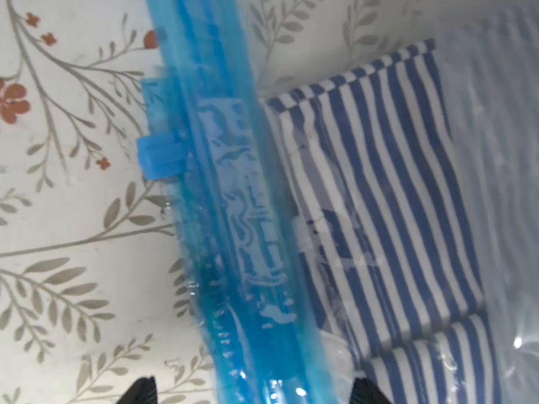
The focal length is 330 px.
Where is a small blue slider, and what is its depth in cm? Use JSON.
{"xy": [157, 158], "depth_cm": 11.2}
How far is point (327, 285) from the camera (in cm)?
13.2
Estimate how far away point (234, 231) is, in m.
0.12
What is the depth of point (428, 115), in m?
0.14
